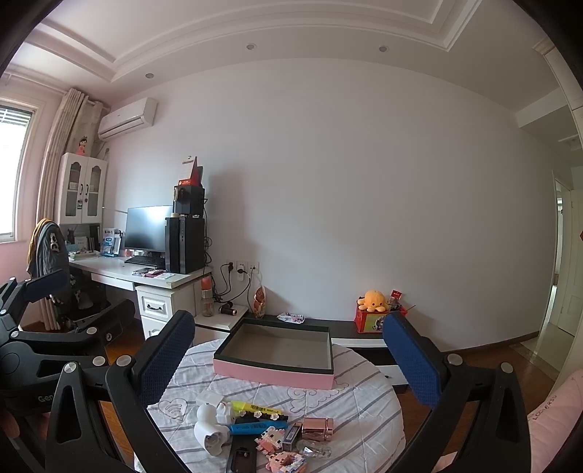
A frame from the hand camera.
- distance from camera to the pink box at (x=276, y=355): 0.58 metres.
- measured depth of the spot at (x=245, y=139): 1.58 metres.
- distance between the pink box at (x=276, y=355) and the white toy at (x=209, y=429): 0.34 metres.
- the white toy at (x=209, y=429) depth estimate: 0.25 metres.
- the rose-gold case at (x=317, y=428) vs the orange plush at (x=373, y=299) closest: The rose-gold case.
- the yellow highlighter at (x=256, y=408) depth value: 0.35 metres.
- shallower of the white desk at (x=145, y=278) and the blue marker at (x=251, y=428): The blue marker.
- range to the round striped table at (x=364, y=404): 0.37 metres.
